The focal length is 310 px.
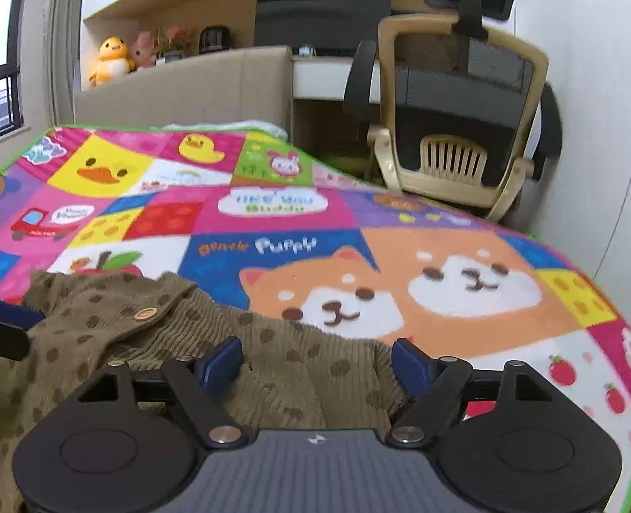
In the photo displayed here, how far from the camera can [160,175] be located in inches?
22.99

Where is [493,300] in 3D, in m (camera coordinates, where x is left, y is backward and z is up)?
(-0.160, -0.245, -0.039)

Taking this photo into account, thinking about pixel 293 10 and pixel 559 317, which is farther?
pixel 293 10

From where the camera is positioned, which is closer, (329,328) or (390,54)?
(329,328)

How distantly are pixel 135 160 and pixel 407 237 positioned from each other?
60.4cm

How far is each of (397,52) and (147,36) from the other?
1.737 meters

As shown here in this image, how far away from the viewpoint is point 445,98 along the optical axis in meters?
0.709

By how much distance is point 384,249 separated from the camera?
1.033 feet

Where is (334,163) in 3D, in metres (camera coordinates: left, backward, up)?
(-0.089, -1.397, 0.434)

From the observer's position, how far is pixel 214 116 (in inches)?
46.99

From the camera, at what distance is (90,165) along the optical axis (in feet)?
1.679

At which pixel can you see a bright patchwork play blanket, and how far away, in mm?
(271, 204), 403 mm

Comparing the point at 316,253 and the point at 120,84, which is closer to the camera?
the point at 316,253

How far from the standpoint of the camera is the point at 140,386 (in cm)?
7.5

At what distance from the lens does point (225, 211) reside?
1.253 feet

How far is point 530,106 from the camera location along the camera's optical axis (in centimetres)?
61.3

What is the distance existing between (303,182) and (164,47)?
1.428m

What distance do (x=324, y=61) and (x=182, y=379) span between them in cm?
127.1

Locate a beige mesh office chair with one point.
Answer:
(458, 113)
